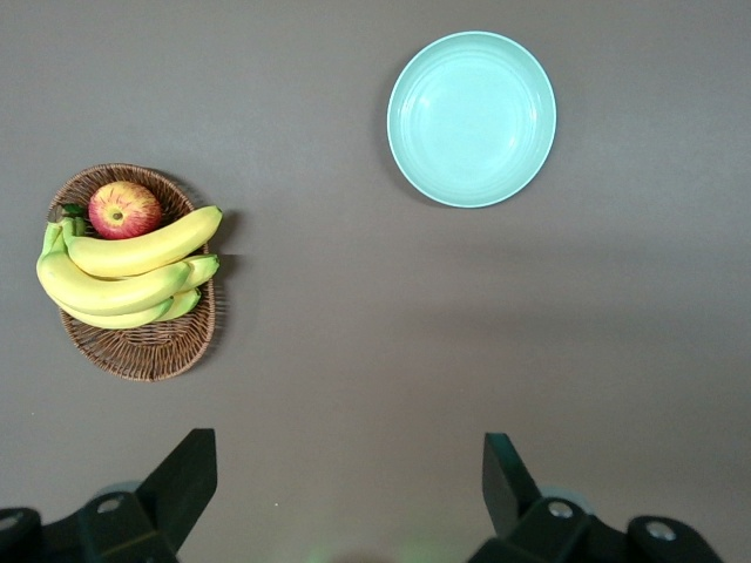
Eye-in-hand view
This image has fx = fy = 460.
What's the actual width across the plate at column 471, row 123?

19.7 centimetres

How far does the apple at column 123, row 208 lie from the point of view of this shot?

51.6 centimetres

